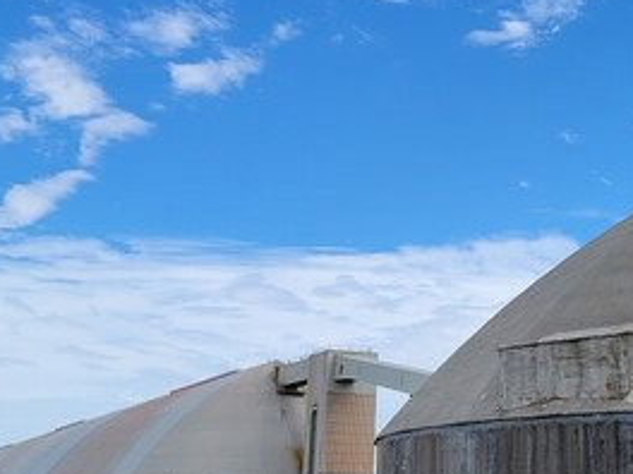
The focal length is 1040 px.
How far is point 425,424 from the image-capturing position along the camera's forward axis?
3375 centimetres

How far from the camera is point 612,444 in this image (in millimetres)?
27113

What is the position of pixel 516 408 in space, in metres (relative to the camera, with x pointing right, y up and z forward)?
(5.84, -5.00, 29.97)

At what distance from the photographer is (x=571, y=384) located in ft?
95.0

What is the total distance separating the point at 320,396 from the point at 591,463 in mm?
54021

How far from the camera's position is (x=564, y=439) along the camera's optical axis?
28294 mm

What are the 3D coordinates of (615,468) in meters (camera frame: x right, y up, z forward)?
(7.89, -6.13, 26.96)

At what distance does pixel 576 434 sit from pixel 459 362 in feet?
31.6

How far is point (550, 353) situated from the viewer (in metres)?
29.7

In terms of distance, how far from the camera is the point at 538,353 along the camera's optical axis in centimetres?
2997

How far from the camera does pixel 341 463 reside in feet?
262

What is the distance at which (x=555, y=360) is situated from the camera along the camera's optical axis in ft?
96.9

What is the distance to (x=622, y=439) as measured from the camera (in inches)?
1060

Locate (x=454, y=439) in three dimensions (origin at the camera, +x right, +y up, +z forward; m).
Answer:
(4.25, -6.22, 31.83)
